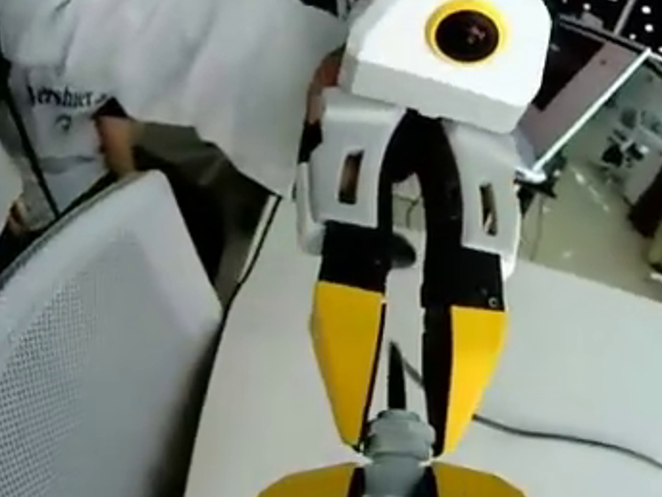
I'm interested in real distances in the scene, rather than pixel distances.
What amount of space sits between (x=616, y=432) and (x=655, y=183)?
139.60 inches

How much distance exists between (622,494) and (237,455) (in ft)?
1.362

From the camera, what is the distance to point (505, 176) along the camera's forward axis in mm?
158

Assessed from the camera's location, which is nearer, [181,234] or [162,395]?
[162,395]

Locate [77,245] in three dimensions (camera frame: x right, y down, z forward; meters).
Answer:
(-0.168, -0.004, 0.232)

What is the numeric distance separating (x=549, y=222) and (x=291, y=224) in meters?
2.564

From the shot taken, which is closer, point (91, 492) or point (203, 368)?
point (91, 492)

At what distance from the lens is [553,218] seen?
2.603m

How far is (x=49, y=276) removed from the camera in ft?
0.689

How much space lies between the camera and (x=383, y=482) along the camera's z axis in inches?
3.77

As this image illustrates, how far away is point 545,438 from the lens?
0.357 m

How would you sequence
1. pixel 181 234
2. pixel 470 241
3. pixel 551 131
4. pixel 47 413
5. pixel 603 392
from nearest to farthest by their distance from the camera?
pixel 470 241 < pixel 47 413 < pixel 181 234 < pixel 603 392 < pixel 551 131

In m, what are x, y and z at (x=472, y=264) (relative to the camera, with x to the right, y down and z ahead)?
(0.053, 0.006, 0.147)

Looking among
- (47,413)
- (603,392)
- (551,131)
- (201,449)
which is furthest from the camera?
(551,131)

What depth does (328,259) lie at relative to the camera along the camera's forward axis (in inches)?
5.38

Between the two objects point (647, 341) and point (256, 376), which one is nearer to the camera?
point (256, 376)

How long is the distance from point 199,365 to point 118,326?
109mm

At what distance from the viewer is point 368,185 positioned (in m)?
0.144

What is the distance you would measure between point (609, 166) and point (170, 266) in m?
4.717

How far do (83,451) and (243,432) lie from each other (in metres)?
0.136

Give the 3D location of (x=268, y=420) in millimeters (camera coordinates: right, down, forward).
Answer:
(-55, 144, 320)

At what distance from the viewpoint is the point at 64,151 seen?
2.451ft

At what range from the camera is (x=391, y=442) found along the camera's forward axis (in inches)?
4.08
